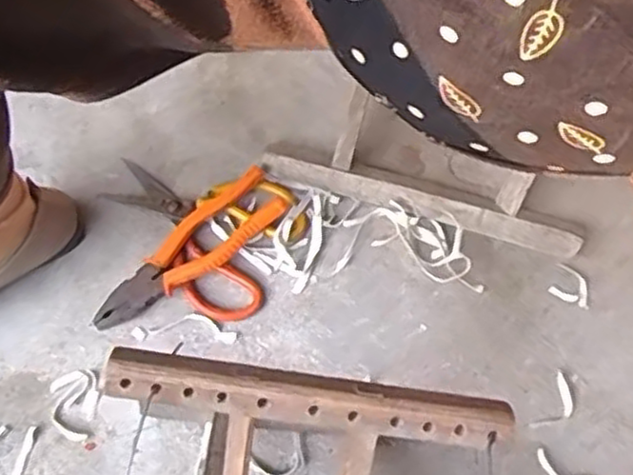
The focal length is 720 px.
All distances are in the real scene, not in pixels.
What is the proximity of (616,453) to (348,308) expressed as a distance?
249mm

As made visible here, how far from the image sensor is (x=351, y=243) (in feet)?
2.182

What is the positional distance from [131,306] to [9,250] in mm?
117

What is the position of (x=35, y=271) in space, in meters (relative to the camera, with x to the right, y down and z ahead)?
(-0.255, 0.031, 0.640)

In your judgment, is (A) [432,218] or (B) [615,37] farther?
(A) [432,218]

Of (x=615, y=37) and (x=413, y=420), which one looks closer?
(x=615, y=37)

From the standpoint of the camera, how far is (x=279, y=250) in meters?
0.656

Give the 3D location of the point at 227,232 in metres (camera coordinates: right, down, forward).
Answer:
(-0.083, -0.004, 0.674)

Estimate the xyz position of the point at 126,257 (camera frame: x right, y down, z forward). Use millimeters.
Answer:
(-175, 18, 655)

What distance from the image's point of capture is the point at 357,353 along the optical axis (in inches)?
25.17

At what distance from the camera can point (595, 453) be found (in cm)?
62.4

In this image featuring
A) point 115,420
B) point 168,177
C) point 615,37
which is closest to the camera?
point 615,37

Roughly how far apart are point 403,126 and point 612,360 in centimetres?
28.2

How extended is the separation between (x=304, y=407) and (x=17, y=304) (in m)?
0.329

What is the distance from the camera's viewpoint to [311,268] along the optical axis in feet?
2.155

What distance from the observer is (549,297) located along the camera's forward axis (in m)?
0.663

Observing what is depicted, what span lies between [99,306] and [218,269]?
0.371ft

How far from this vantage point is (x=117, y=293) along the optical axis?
2.067ft

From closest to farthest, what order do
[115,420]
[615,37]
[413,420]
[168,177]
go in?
1. [615,37]
2. [413,420]
3. [115,420]
4. [168,177]

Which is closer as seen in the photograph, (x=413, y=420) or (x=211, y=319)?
(x=413, y=420)

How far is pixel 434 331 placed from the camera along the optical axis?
646mm

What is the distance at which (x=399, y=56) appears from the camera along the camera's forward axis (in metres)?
0.282

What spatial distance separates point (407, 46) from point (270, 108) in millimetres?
446
